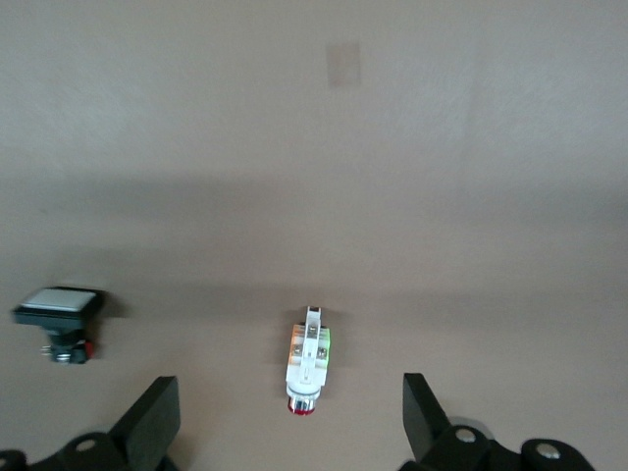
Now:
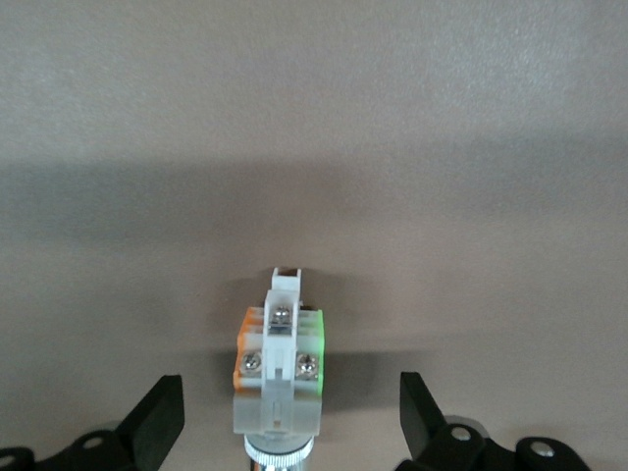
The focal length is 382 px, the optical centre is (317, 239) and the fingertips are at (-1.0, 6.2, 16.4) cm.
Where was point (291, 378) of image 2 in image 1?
[314, 357]
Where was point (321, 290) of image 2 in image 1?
[329, 319]
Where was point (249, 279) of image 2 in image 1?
[295, 310]
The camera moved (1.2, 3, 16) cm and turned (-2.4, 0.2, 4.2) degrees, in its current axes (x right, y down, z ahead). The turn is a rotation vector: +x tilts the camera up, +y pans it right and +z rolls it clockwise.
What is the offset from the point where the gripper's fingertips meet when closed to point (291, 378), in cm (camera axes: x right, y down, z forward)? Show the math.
In image 1: (314, 357)
Lens distortion: small
Corrected for the turn = (314, 357) rotated by (2.4, -0.2, -4.2) degrees = (321, 340)
Shift in y = 340 - 378 = -38 px
Pixels from centre = 340 - 239 = 101 px
Depth = (focal length * move down - pixels from centre * move ahead) / shift = (382 * 3 - 101 * 16) / (-38) = (1146 - 1616) / (-38) = -470 / (-38) = 12.4 cm
Right of the camera = (x - centre x) * depth / focal length = (291 - 317) * 12.4 / 382 = -0.8 cm
Down from the camera = (y - centre y) * depth / focal length = (378 - 239) * 12.4 / 382 = 4.5 cm
From the fingertips = (right, down, depth) - fingertips = (-0.8, 4.5, 12.4) - (-1.0, 6.2, 16.4) = (0.2, -1.7, -4.0) cm
If I closed now, would that point be between the fingertips? no
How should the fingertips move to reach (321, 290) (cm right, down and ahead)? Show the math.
In image 1: (329, 319)
Lens distortion: small, but the point shifts too little to triangulate reliably
Depth ~ 15.2 cm
Right of the camera = (x - centre x) * depth / focal length = (321 - 317) * 15.2 / 382 = 0.2 cm
Down from the camera = (y - centre y) * depth / focal length = (290 - 239) * 15.2 / 382 = 2.0 cm
From the fingertips = (right, down, depth) - fingertips = (0.2, 2.0, 15.2) - (-1.0, 6.2, 16.4) = (1.2, -4.2, -1.2) cm
If I closed now, would that point be between the fingertips? no
